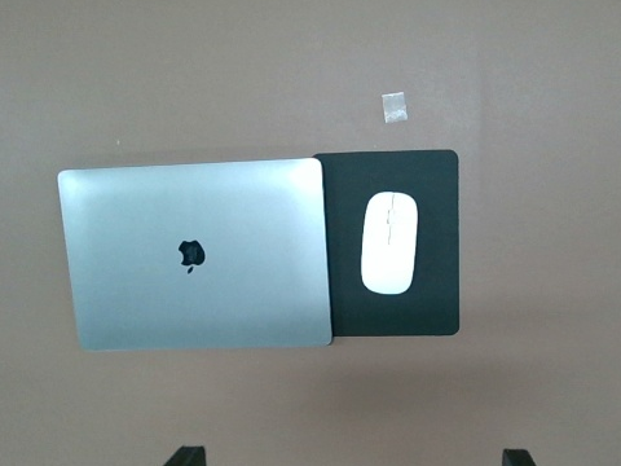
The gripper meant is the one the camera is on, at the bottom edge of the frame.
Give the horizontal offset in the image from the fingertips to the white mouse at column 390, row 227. About 13 mm right, I think.
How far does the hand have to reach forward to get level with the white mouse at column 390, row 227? 394 mm ahead.
